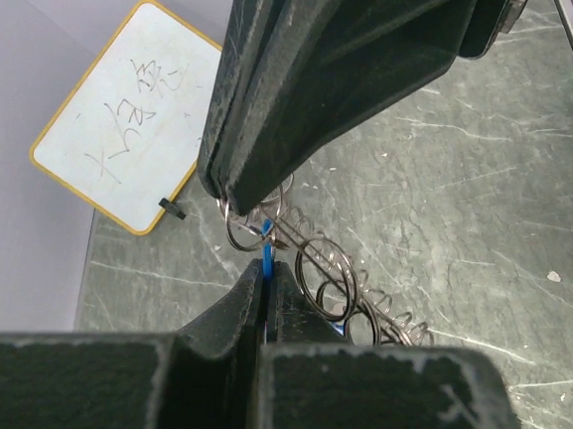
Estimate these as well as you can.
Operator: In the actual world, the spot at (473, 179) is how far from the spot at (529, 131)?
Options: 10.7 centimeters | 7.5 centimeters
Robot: 7.5 centimeters
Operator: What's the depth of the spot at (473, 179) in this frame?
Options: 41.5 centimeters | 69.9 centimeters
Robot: 41.5 centimeters
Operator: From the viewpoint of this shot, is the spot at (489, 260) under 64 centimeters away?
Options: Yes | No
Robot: Yes
